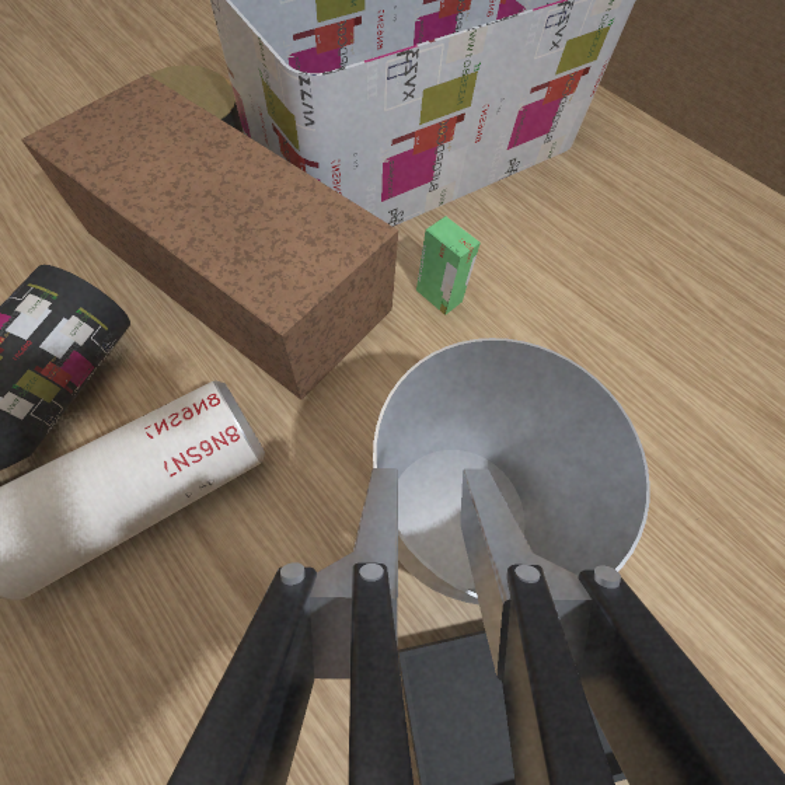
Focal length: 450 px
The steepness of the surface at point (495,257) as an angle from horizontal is 0°.
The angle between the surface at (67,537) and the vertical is 41°.
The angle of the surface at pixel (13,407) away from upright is 33°.
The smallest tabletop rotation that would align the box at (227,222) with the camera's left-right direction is 38°.
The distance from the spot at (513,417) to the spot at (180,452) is 16.8 cm.
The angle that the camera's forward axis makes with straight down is 26°.
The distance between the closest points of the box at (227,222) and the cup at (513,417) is 7.1 cm.
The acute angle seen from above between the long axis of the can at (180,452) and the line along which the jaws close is 34°.
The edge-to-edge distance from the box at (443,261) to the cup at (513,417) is 9.4 cm.
